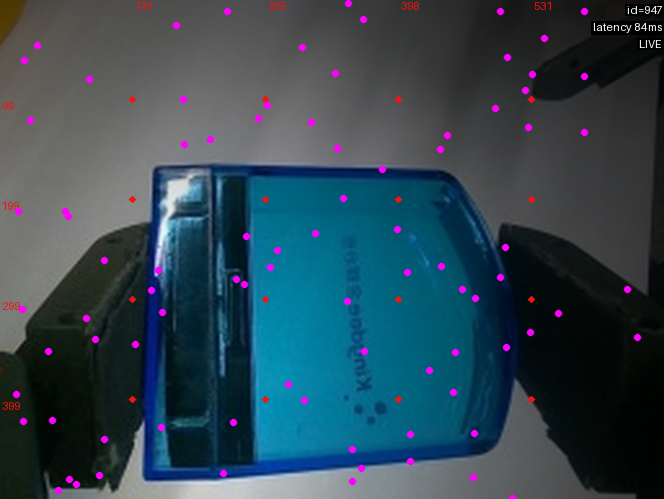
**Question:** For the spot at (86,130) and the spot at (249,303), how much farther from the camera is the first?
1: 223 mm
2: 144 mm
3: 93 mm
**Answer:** 2

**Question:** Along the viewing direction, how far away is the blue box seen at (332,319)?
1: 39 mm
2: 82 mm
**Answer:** 2

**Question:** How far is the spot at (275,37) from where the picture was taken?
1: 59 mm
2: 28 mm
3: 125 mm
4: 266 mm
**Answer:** 4

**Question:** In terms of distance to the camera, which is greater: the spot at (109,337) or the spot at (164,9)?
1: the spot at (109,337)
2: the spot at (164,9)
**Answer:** 2

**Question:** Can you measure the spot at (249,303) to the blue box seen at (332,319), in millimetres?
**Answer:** 12 mm.

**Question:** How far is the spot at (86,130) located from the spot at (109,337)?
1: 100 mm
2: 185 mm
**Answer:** 2

